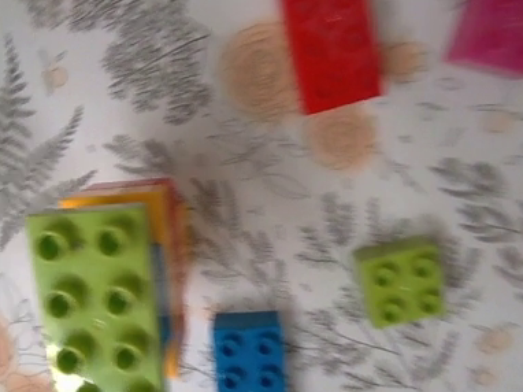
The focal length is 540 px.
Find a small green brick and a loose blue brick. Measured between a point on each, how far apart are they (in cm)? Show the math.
Small green brick: at (397, 278), depth: about 22.4 cm
Loose blue brick: at (248, 378), depth: about 24.3 cm
Difference across the image: about 7.6 cm
Depth difference = 24.3 - 22.4 = 1.9 cm
Distance = sqrt(difference across the image^2 + depth difference^2) = sqrt(7.6^2 + 1.9^2) = 7.8 cm
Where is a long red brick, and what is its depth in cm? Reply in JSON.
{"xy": [325, 18], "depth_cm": 20.1}
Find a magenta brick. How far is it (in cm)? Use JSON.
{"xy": [507, 21], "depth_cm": 19.5}
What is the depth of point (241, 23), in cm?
22.2
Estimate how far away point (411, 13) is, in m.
0.215
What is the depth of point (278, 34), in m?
0.222
